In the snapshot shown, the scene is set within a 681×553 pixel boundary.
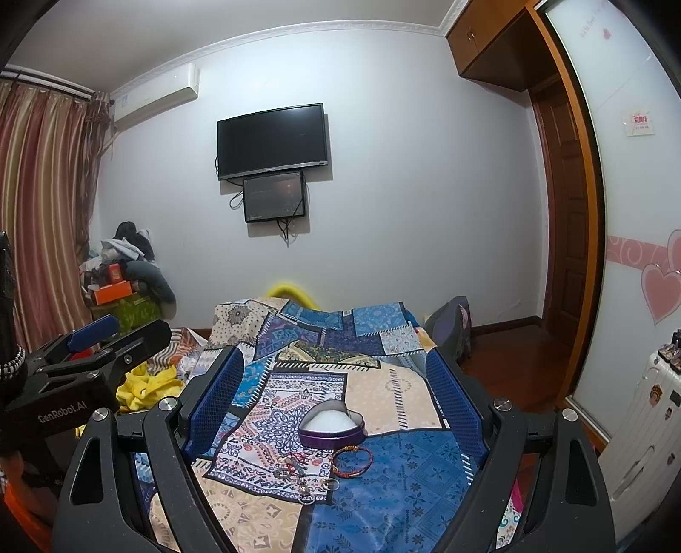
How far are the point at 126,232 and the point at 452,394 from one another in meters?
2.255

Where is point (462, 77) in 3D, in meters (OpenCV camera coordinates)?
(1.015, -1.582, 1.377)

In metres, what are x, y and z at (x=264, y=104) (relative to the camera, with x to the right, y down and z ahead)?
(-0.460, -1.221, 1.477)

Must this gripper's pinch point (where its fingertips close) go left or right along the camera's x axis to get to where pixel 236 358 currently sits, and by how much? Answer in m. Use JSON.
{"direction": "left", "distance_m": 0.044}

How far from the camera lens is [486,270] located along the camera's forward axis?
1.702 meters

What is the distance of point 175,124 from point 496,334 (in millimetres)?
3030

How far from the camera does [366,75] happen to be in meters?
1.417

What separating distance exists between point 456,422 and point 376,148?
5.713 ft

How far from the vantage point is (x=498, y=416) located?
0.227ft

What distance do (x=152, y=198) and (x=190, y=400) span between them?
2.140 m

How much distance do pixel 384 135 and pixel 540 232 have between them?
147.8 centimetres

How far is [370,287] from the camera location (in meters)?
1.736

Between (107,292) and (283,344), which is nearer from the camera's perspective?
(283,344)

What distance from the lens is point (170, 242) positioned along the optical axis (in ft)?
5.523

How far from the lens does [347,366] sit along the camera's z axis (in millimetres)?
574

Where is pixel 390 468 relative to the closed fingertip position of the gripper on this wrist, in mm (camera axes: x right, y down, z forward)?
(77, 209, 147)

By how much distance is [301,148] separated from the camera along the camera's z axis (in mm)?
1481

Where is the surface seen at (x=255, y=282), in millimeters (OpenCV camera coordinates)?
(-513, 6, 1741)

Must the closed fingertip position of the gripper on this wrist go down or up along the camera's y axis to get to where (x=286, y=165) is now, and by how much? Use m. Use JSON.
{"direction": "up", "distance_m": 0.755}

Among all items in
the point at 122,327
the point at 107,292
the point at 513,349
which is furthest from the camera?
the point at 513,349

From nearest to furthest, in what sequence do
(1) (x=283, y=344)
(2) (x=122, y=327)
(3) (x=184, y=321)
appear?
1. (1) (x=283, y=344)
2. (2) (x=122, y=327)
3. (3) (x=184, y=321)

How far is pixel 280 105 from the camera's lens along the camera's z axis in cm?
148.0

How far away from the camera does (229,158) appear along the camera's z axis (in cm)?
149.1

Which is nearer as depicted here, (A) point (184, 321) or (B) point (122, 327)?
(B) point (122, 327)

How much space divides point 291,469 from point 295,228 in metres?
1.506

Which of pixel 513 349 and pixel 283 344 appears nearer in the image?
pixel 283 344

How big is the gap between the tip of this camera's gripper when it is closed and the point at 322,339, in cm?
80.2
